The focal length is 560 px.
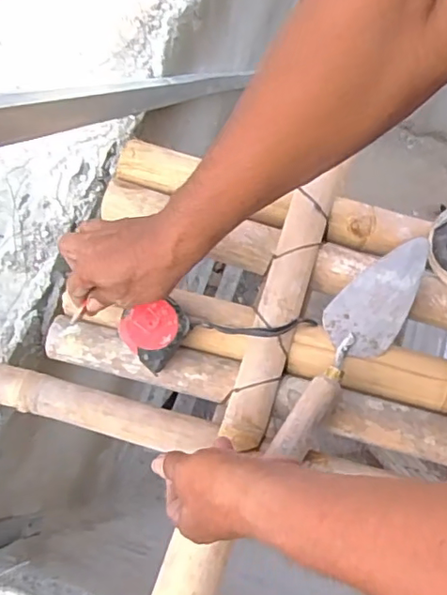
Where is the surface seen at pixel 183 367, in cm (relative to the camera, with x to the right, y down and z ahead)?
(-4.2, 7.3, 58.5)

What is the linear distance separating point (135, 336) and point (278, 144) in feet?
0.88

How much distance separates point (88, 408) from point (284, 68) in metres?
0.39

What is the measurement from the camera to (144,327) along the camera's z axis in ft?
1.84

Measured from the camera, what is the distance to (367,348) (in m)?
0.58

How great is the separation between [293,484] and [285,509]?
0.058 ft

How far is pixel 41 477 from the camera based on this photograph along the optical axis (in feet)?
3.01

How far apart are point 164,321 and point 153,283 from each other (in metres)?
0.10

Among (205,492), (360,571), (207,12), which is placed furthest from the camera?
(207,12)

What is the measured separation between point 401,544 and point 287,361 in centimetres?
32.0

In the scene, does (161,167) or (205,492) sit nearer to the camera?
(205,492)

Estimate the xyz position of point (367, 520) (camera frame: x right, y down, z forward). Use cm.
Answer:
(7.7, 11.9, 29.7)

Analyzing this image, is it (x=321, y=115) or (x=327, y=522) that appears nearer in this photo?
(x=327, y=522)

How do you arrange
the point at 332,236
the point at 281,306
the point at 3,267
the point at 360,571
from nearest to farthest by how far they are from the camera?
the point at 360,571 → the point at 281,306 → the point at 332,236 → the point at 3,267

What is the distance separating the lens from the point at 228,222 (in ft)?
1.40

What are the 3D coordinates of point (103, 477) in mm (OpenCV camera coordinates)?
(-318, 477, 1490)

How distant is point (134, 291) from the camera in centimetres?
47.9

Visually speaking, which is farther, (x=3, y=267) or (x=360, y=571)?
(x=3, y=267)

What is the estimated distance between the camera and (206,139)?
1365 mm

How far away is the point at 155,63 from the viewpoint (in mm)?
816

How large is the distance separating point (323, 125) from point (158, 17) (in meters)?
0.58

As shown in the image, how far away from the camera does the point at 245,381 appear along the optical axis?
1.864ft

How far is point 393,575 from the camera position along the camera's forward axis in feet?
0.90
